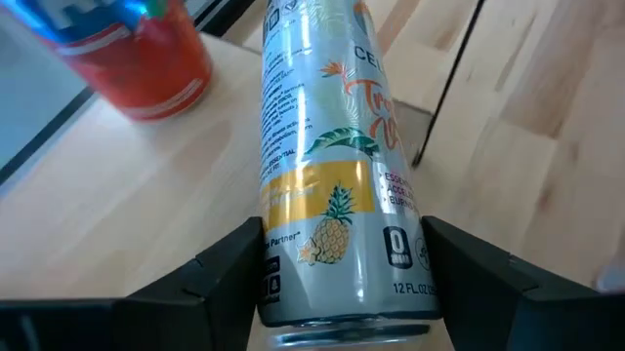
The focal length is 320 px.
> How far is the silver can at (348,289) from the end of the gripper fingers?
Approx. 3.3 cm
